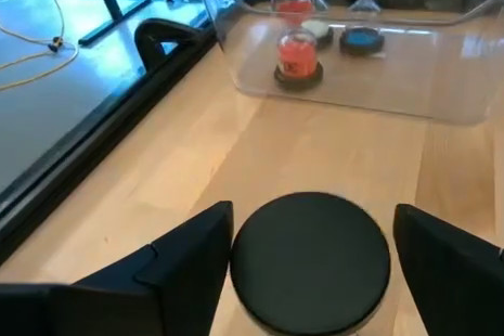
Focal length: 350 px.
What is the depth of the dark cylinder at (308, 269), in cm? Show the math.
Real size: about 4.3 cm
Edges: (231, 269), (390, 269)
Apparent size = 390 - 231 = 159 px
Depth = focal length * real size / apparent size = 350 * 4.3 / 159 = 9.5 cm
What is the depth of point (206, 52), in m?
0.393
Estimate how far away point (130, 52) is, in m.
2.276
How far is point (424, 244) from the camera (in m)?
0.087
